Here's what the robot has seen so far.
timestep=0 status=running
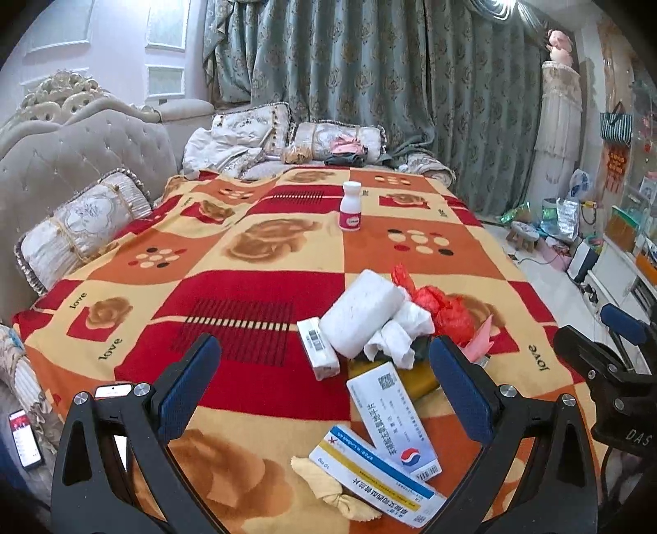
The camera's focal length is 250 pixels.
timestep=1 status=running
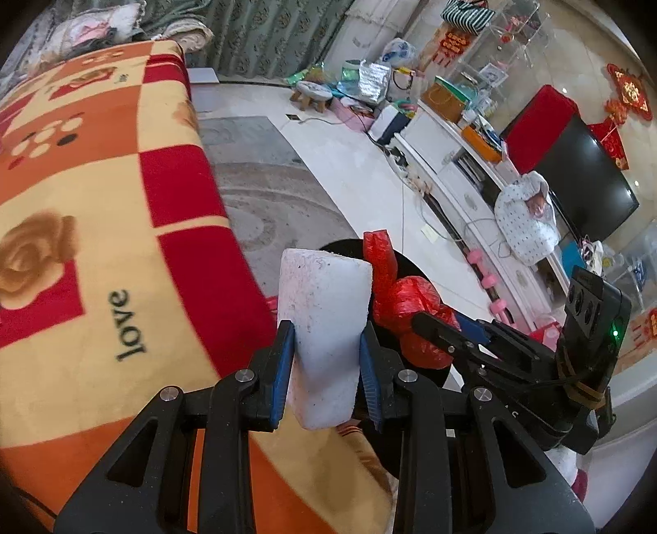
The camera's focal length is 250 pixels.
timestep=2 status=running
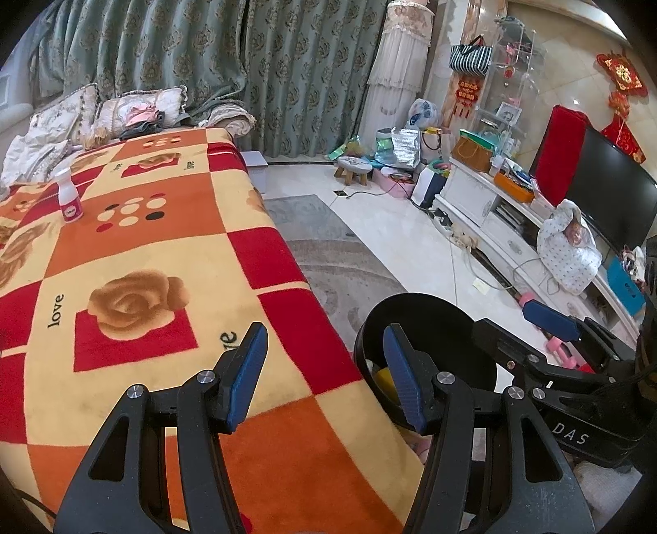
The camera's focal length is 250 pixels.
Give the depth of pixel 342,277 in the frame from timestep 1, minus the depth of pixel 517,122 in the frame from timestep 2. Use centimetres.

-106.3 cm

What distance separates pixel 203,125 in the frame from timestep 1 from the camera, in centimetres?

101.2 cm

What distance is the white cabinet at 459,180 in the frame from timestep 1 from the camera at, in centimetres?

129.5 cm

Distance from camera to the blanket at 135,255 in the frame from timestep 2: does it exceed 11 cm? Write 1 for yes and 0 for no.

1

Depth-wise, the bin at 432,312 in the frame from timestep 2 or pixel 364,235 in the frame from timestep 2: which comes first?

the bin at 432,312 in the frame from timestep 2

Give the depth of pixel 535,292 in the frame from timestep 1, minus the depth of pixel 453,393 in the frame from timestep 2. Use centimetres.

98.3 cm

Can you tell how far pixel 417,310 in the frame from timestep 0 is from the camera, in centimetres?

25.8 cm

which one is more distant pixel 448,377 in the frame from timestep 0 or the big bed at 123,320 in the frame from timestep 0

the big bed at 123,320 in the frame from timestep 0

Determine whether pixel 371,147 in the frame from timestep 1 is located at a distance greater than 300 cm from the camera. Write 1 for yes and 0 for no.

0

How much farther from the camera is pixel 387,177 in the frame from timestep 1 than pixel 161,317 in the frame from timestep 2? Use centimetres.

118.5 cm

